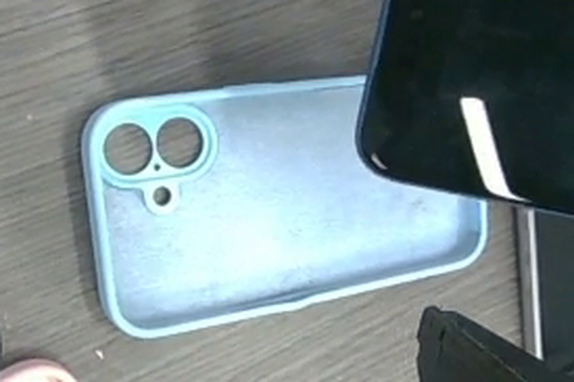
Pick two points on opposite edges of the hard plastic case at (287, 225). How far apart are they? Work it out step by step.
Actual size: about 7.7 cm
Edge pixels: (264, 83), (301, 305)
Size in the image = sqrt((301 - 264)^2 + (305 - 83)^2) = 225 px
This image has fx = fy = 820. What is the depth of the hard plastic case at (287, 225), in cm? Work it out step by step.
Depth = focal length * actual size / size in the image = 820 * 7.7 / 225 = 28.1 cm
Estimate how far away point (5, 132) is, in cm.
24.6
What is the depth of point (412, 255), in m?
0.311
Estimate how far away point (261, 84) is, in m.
0.275
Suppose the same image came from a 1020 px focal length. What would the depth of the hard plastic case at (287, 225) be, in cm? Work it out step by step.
Depth = focal length * actual size / size in the image = 1020 * 7.7 / 225 = 34.9 cm
